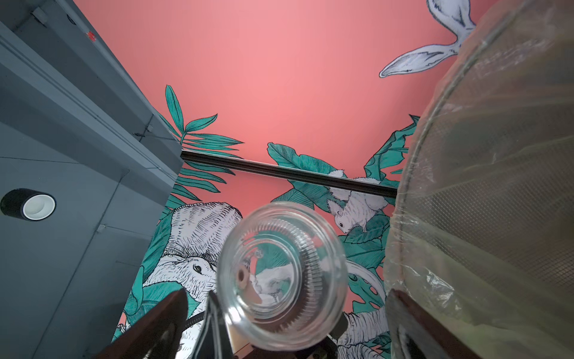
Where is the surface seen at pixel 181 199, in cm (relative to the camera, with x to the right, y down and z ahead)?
(-41.6, 5.7, 81.0)

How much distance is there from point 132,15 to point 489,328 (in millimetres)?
700

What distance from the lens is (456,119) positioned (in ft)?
0.625

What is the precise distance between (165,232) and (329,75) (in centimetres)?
75.0

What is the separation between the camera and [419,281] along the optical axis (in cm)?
19.8

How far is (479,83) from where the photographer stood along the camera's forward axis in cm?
16.3

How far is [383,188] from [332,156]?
0.853 ft

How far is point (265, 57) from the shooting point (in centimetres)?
42.6

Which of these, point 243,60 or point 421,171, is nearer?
point 421,171

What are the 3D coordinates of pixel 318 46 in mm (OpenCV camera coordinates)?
(64, -243, 379)

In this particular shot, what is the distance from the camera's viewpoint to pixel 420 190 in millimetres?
228

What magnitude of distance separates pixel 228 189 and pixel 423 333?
0.802 m

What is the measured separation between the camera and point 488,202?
0.210 metres

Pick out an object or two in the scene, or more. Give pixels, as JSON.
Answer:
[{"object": "open clear jar", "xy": [280, 273]}]

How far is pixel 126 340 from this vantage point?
0.064 m

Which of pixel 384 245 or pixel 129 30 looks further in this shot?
pixel 384 245

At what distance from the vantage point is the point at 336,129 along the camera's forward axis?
561 millimetres

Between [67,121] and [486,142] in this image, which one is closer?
[486,142]
